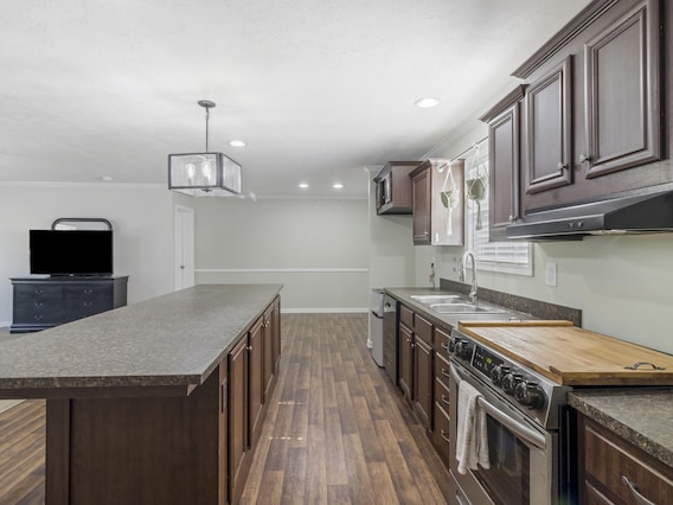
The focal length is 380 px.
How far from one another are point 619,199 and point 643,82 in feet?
1.21

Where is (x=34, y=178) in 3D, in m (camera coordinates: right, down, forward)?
(-4.68, -1.15, 5.91)

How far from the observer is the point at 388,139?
3785 mm

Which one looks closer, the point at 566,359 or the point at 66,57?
the point at 566,359

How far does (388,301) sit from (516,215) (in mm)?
2021

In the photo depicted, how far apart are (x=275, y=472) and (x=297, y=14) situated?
2.49m

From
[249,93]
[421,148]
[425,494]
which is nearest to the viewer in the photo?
[425,494]

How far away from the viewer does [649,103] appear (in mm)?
1177

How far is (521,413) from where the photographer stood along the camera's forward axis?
4.27 ft

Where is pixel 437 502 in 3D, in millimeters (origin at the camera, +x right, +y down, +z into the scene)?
(535, 1316, 2007)

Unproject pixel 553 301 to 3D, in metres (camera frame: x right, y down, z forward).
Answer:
(1.26, 0.29, 2.20)

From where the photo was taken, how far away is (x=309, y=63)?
7.40ft

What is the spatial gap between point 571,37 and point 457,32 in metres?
0.58

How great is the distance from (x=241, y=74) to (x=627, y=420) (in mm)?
2503

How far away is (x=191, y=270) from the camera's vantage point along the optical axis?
7618 mm

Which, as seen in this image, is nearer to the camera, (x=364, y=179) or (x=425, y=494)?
(x=425, y=494)

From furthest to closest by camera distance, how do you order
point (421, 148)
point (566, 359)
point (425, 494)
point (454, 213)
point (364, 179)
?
point (364, 179), point (421, 148), point (454, 213), point (425, 494), point (566, 359)

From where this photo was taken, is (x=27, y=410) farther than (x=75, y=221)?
No

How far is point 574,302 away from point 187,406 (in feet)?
6.44

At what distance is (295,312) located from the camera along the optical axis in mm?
7746

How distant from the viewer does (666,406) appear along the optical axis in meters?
1.05

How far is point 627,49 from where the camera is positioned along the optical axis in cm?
127

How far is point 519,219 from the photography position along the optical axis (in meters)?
1.94
